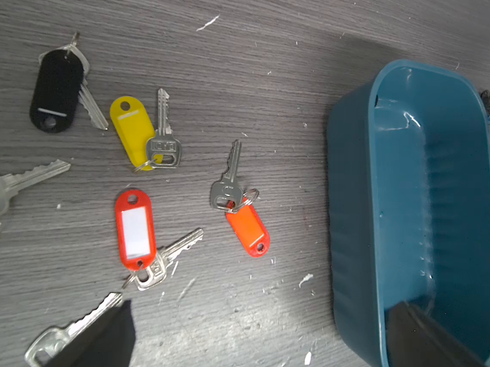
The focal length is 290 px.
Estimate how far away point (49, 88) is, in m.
0.172
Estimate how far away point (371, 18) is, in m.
0.313
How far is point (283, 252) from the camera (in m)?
0.240
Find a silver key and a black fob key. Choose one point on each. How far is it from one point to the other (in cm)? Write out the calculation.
Silver key: pixel (50, 342), depth ~ 16.5 cm
Black fob key: pixel (62, 72), depth ~ 17.5 cm
Offset across the image ~ 15.0 cm
Depth offset = 17.5 - 16.5 = 1.0 cm
Straight-line distance = sqrt(offset across the image**2 + depth offset**2) = sqrt(15.0**2 + 1.0**2) = 15.0 cm
